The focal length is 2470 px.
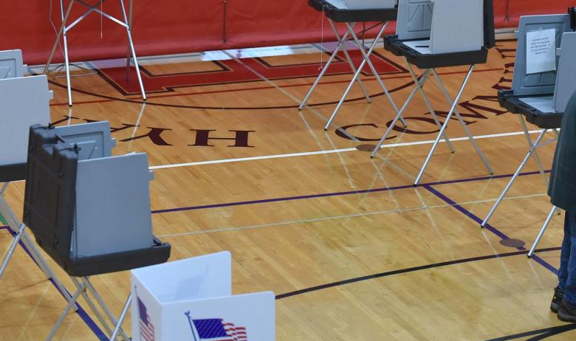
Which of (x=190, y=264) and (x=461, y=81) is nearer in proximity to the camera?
(x=190, y=264)

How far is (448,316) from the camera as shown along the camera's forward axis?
12932 mm

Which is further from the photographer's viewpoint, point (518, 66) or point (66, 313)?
point (518, 66)

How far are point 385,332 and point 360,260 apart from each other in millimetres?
1714

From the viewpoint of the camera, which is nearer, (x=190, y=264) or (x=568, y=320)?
(x=190, y=264)

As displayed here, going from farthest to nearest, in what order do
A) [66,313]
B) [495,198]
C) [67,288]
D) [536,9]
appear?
[536,9], [495,198], [67,288], [66,313]

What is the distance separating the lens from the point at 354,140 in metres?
18.3

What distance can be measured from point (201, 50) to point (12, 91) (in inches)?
406

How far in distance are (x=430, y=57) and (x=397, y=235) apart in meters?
1.86

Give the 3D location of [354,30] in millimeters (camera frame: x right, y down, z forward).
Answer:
(641, -1343, 23710)

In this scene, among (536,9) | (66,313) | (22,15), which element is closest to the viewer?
(66,313)

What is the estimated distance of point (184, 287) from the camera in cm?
931

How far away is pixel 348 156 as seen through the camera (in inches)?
692

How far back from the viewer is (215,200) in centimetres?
1593

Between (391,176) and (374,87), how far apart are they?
156 inches

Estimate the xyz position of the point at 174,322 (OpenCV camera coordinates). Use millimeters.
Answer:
(-387, 519, 8469)

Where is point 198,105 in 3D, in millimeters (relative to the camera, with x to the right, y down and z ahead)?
(-715, -515, 19729)

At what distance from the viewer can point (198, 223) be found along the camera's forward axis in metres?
15.2

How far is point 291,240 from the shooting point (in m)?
14.7

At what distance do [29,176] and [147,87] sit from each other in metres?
9.61

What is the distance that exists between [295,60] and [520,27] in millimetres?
7615

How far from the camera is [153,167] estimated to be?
55.9 feet

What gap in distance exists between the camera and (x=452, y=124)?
62.9 feet
